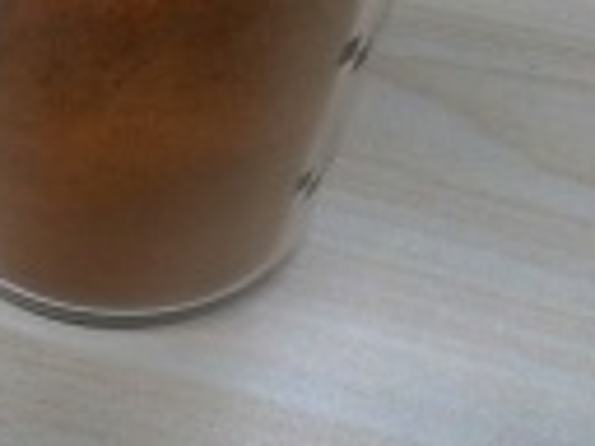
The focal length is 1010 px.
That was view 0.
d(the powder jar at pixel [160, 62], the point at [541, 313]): 9 centimetres
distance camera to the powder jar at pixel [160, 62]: 13 centimetres
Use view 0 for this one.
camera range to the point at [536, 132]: 22 centimetres
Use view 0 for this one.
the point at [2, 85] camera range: 13 centimetres
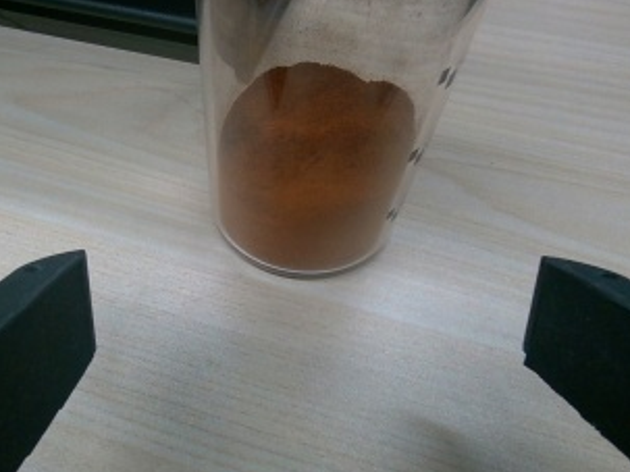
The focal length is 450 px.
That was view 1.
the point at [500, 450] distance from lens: 14 centimetres
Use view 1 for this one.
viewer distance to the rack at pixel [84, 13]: 24 centimetres
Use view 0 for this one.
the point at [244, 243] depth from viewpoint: 16 centimetres
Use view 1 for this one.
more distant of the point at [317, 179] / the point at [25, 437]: the point at [317, 179]
